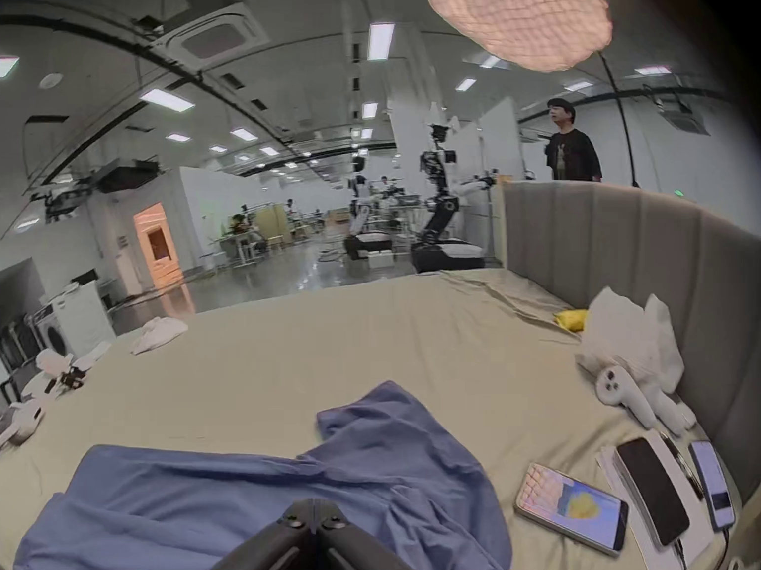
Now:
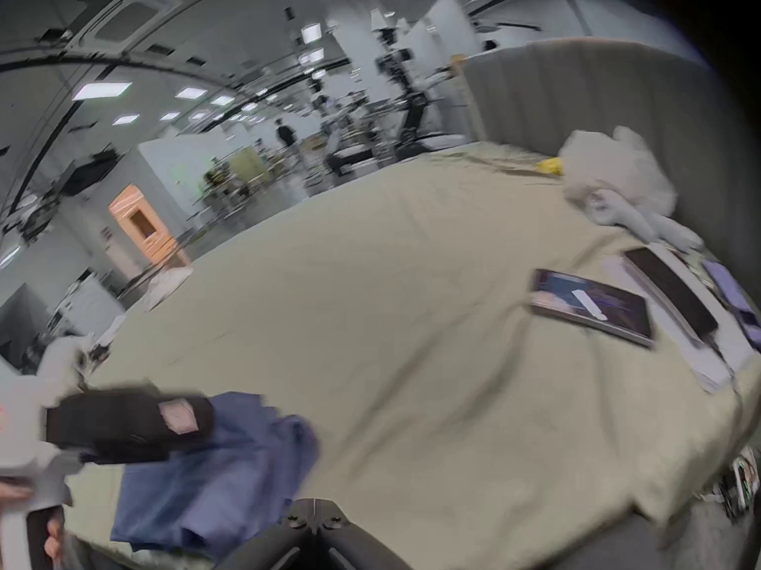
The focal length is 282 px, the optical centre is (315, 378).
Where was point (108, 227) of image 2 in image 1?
[125, 236]
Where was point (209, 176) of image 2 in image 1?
[234, 220]
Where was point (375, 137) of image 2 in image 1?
[396, 227]
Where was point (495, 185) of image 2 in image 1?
[510, 334]
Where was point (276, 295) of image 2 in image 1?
[267, 410]
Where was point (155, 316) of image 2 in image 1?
[140, 365]
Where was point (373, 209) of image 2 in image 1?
[384, 331]
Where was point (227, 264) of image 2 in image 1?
[225, 339]
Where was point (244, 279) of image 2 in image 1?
[239, 369]
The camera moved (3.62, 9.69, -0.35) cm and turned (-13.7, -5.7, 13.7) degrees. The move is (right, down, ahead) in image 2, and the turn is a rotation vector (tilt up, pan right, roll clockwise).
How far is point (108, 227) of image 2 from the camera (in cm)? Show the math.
In image 1: (125, 236)
Lens distortion: too large to triangulate
Estimated depth ≈ 549.5 cm
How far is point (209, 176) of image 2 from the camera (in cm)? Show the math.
In image 1: (234, 220)
Lens distortion: too large to triangulate
Estimated depth ≈ 529.8 cm
